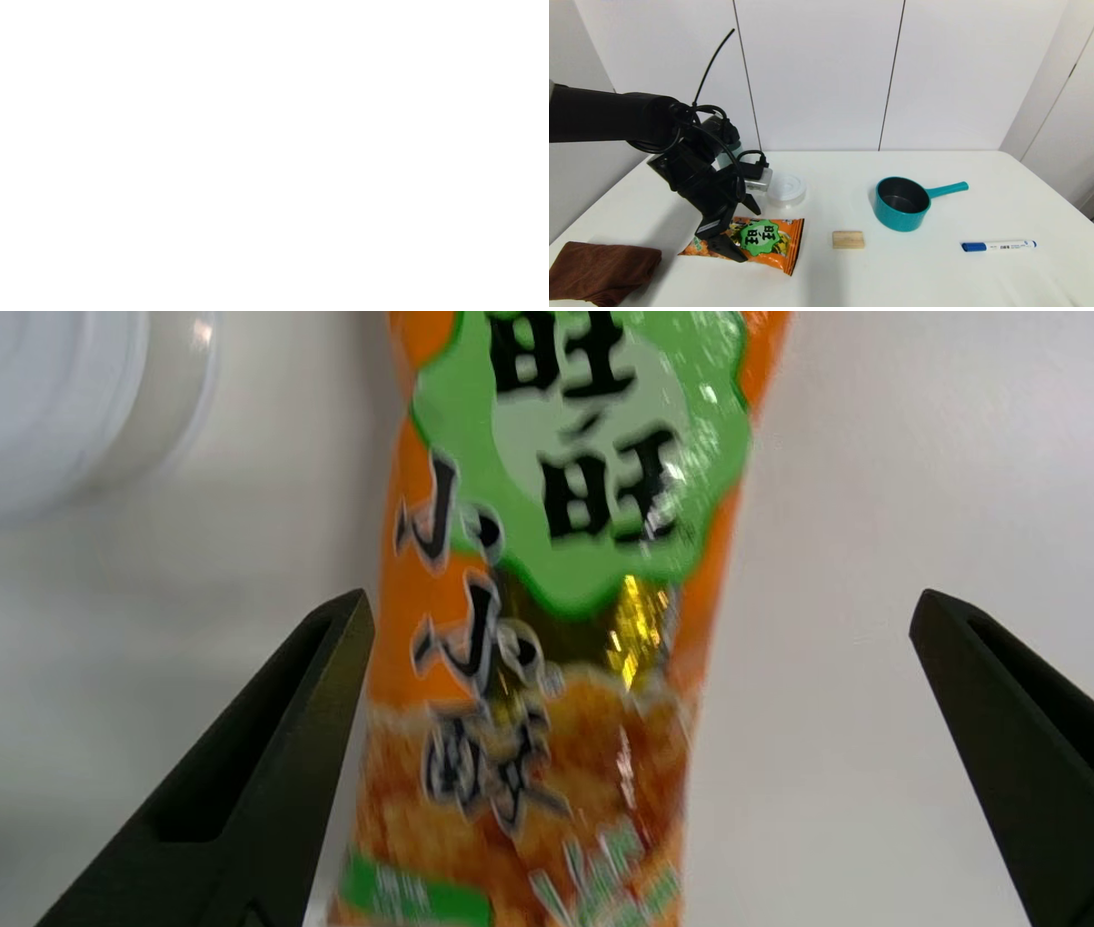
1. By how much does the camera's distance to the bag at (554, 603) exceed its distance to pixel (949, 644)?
4.3 centimetres
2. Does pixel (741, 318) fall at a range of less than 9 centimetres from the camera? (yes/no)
no
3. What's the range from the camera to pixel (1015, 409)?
17.6 centimetres
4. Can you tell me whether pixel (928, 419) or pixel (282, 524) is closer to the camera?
pixel (928, 419)
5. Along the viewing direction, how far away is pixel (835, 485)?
18.5 centimetres
